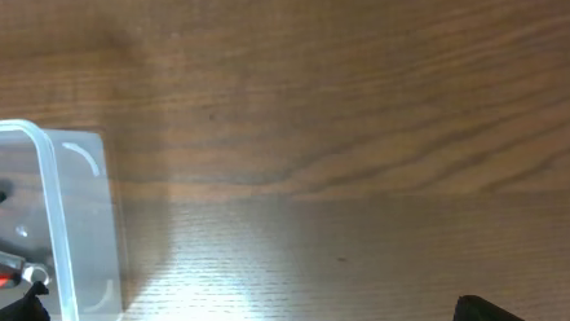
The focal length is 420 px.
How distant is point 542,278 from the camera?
32.7 cm

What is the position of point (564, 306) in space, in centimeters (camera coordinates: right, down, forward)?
(20.8, 10.9, 32.8)

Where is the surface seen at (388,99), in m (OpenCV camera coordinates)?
(0.075, -0.045, 0.319)

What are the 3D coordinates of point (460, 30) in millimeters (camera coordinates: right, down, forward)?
(123, -92, 312)

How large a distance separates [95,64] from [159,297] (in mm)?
199

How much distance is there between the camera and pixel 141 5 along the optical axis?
1.049ft

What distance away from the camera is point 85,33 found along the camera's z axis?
1.062ft

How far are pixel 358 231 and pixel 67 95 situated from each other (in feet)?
0.84

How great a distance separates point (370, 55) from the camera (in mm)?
316

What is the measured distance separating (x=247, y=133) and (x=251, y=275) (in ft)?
0.37

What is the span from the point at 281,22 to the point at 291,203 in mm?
137

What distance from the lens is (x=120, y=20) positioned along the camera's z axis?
1.055 feet

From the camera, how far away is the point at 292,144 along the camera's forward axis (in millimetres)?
325

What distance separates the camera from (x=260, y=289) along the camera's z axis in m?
0.34

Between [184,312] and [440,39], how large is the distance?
29.1 cm

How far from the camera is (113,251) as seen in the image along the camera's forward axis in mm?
339

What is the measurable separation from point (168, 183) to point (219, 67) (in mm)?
100

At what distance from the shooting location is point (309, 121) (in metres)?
0.32
